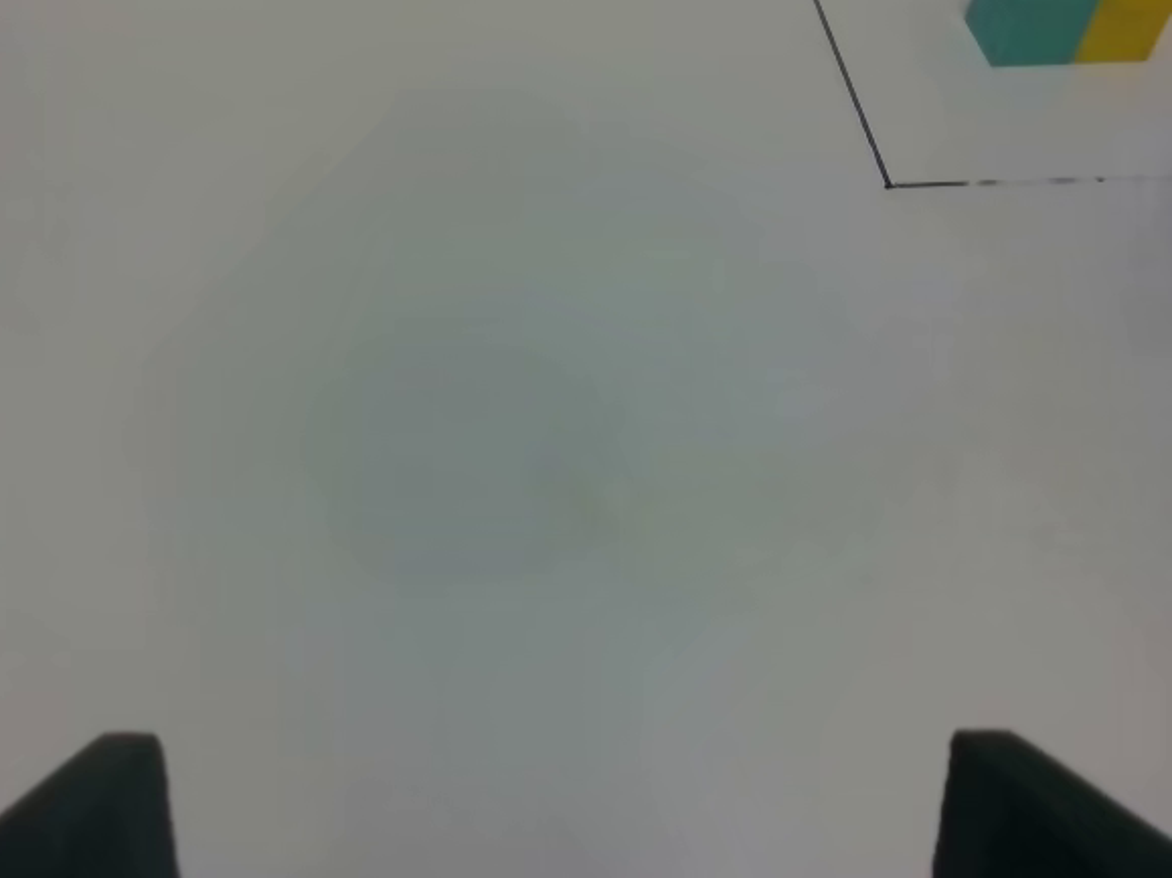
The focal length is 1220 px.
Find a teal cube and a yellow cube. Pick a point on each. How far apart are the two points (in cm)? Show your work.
Teal cube: at (1025, 21), depth ≈ 56.3 cm
Yellow cube: at (1124, 29), depth ≈ 56.8 cm
Offset across the image ≈ 4.8 cm
Depth offset = 56.8 − 56.3 = 0.5 cm
Straight-line distance = √(offset across the image² + depth offset²) = √(4.8² + 0.5²) = 4.8 cm
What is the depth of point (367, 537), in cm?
41.2
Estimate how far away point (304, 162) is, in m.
0.523
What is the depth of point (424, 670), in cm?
38.3
